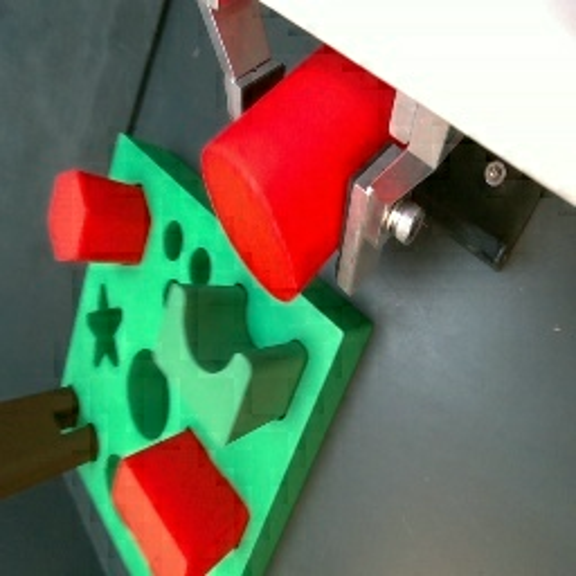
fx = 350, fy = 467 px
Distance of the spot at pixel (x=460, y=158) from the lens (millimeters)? 193
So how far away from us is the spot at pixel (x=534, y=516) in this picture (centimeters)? 18.1
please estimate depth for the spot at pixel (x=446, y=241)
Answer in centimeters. 20.4
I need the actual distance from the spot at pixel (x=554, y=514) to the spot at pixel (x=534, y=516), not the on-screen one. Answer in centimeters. 0.9
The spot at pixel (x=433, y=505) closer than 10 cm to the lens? no
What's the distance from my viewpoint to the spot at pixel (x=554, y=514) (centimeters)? 17.7
